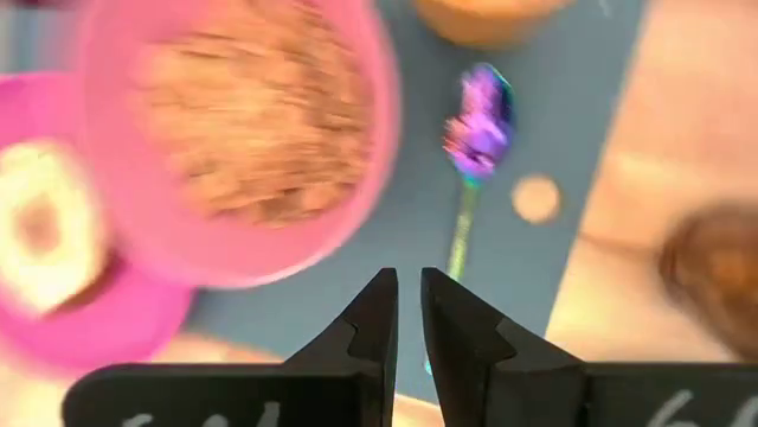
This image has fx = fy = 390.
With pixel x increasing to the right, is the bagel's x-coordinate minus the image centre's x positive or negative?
Negative.

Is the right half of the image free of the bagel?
Yes.

